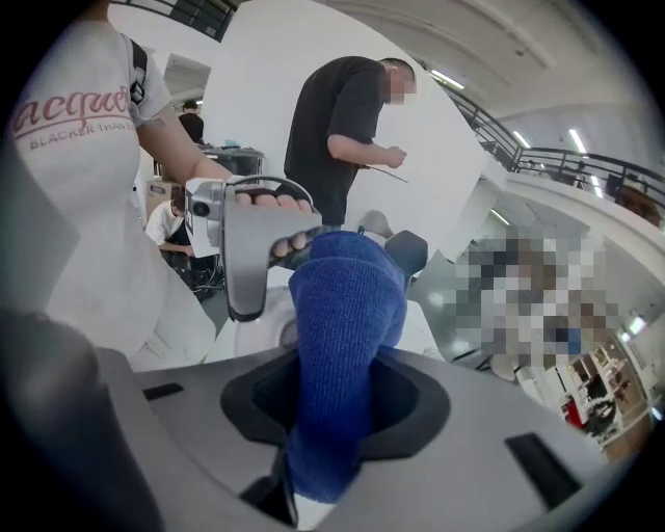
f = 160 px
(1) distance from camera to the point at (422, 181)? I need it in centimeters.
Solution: Around 150.5 cm.
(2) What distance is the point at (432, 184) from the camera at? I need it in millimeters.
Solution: The point at (432, 184) sits about 1500 mm away.
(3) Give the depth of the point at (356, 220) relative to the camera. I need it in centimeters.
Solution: It's 188.4 cm away.
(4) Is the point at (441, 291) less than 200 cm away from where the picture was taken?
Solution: Nope.
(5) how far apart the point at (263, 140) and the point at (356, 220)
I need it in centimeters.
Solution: Straight line: 147.7 cm.
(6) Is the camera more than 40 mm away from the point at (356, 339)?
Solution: Yep.
